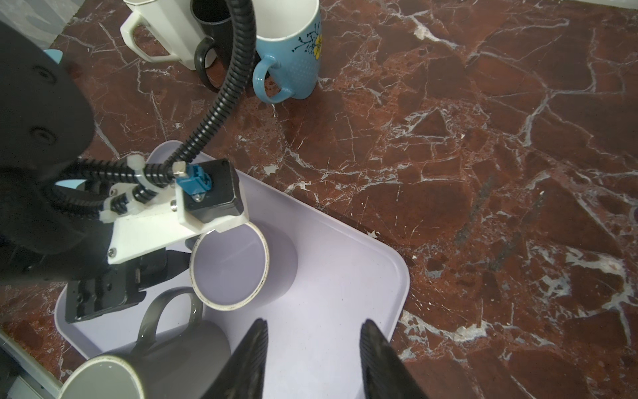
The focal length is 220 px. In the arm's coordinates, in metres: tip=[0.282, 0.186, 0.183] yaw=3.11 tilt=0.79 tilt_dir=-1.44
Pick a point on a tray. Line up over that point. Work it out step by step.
Tray: pixel (351, 284)
Spot straight below the gripper: (333, 296)
Error right in the picture ≈ 0.021 m
Error up in the picture ≈ 0.012 m
Picture right, in the arm's axes = (cos(yaw), sin(yaw)) = (cos(3.11), sin(3.11)) = (-1.000, 0.032)
Picture up, in the arm's axes = (-sin(yaw), cos(yaw)) = (-0.032, -1.000)
Move = error right × picture right + error up × picture up = 0.021 × (-1.000, 0.032) + 0.012 × (-0.032, -1.000) = (-0.021, -0.011) m
Goal = tip + move = (0.282, 0.186) + (-0.021, -0.011) = (0.261, 0.175) m
Length of the move = √((-0.021)² + (-0.011)²) = 0.024 m
Lined up to begin with (within 0.02 m)? 0.024 ≥ 0.02, so no
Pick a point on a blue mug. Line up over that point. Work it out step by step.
Blue mug: pixel (289, 20)
Spot straight below the gripper: (333, 296)
Error right in the picture ≈ -0.038 m
Error up in the picture ≈ 0.303 m
Picture right, in the arm's axes = (cos(yaw), sin(yaw)) = (cos(3.11), sin(3.11)) = (-1.000, 0.032)
Picture up, in the arm's axes = (-sin(yaw), cos(yaw)) = (-0.032, -1.000)
Move = error right × picture right + error up × picture up = -0.038 × (-1.000, 0.032) + 0.303 × (-0.032, -1.000) = (0.028, -0.304) m
Goal = tip + move = (0.282, 0.186) + (0.028, -0.304) = (0.310, -0.118) m
Length of the move = √(0.028² + (-0.304)²) = 0.305 m
Lined up to begin with (within 0.02 m)? 0.305 ≥ 0.02, so no
